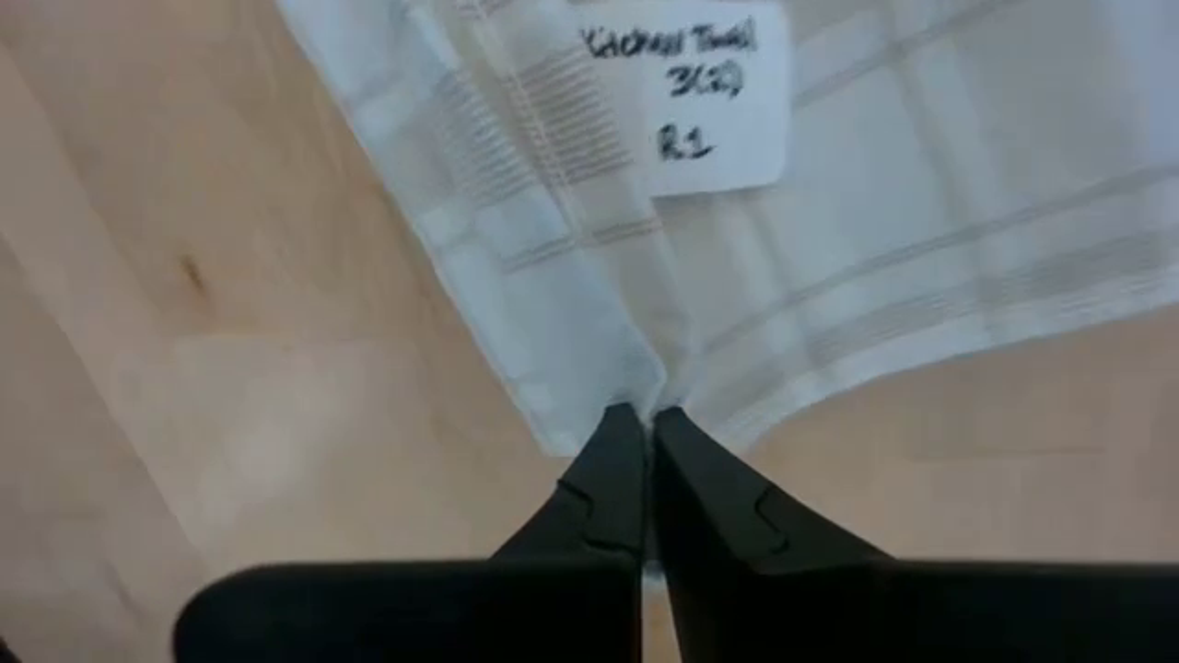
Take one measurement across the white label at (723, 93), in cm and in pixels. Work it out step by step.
Actual size ≈ 3.9 cm
Edge pixels: (615, 100), (788, 90)
Size in the image = √((788 − 615)² + (100 − 90)²) = 173 px
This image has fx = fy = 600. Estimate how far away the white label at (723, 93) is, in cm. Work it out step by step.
Depth = focal length × actual size ÷ size in the image = 600 × 3.9 ÷ 173 = 13.5 cm
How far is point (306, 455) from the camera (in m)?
0.219
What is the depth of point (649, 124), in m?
0.140
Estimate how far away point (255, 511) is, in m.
0.239
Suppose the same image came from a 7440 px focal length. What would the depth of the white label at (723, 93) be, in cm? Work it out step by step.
Depth = focal length × actual size ÷ size in the image = 7440 × 3.9 ÷ 173 = 167.7 cm
